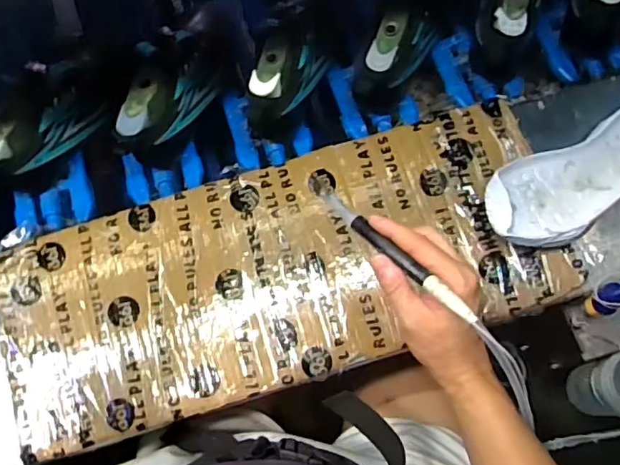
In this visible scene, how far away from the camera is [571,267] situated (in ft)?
2.03

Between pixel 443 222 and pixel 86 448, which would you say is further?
pixel 443 222

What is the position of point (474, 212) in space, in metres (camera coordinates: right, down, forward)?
(0.181, -0.022, 0.635)

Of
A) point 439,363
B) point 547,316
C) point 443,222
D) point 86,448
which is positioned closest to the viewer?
point 439,363

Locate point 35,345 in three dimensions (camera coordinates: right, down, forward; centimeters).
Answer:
(-28.9, 12.0, 58.4)

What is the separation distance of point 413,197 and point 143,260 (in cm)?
30.5

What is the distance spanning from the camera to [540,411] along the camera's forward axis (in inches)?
38.93

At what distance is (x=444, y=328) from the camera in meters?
0.44

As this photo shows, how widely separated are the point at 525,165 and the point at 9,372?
1.944ft

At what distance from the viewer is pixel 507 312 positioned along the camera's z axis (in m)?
0.60

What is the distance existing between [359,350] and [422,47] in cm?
37.9

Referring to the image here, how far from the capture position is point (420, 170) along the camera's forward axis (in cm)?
64.8

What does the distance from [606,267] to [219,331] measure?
421 millimetres

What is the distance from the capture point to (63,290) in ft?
1.97

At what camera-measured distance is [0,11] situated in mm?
737

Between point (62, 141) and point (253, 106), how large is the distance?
230mm

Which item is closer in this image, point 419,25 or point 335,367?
point 335,367

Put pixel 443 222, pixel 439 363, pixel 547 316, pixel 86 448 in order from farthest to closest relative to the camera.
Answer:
pixel 547 316, pixel 443 222, pixel 86 448, pixel 439 363

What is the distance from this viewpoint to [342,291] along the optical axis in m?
0.61

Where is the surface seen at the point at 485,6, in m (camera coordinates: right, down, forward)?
(0.208, -0.268, 0.699)

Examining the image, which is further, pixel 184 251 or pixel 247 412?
pixel 247 412

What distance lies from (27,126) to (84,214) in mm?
115

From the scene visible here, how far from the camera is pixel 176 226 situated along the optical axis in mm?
625
